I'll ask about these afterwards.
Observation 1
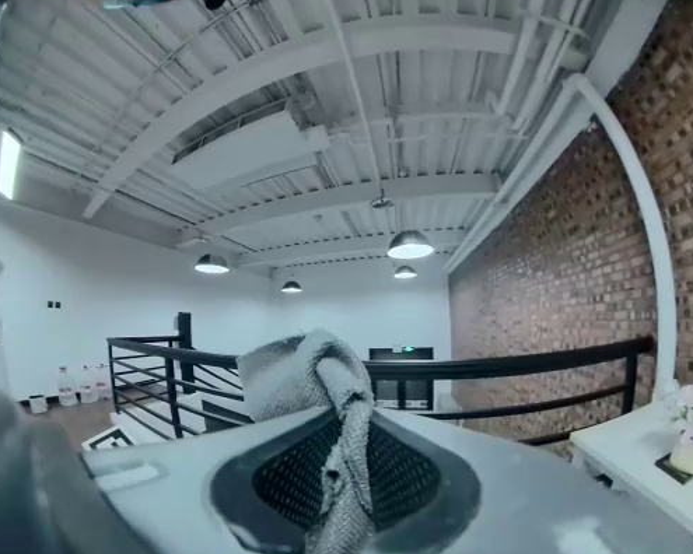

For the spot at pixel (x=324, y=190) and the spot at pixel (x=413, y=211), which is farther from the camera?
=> the spot at pixel (x=413, y=211)
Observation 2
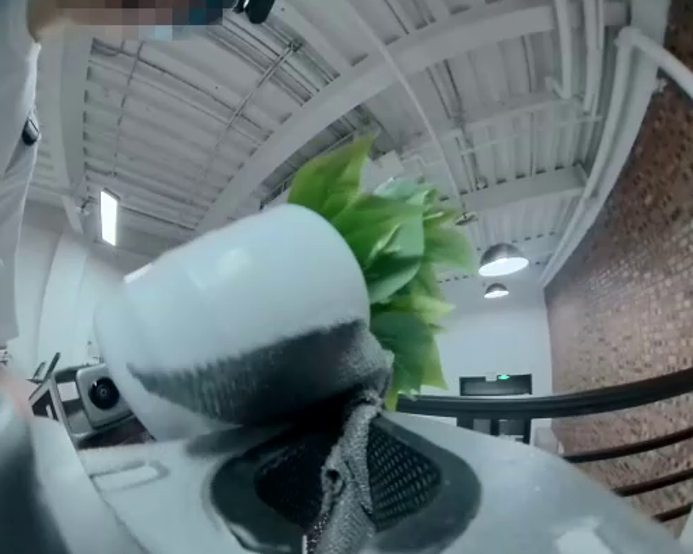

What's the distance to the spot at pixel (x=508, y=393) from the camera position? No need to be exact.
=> 14 feet
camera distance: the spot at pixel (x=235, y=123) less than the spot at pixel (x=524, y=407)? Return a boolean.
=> false
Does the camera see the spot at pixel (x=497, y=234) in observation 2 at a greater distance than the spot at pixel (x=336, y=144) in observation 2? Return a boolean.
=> true
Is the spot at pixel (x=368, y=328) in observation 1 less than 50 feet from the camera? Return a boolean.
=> true
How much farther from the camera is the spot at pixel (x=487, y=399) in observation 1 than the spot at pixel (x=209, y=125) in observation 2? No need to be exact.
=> 4 feet
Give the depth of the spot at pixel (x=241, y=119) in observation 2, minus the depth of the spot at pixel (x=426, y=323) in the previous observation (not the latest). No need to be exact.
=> -14 feet
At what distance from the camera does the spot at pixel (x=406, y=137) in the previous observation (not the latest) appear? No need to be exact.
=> 5 feet
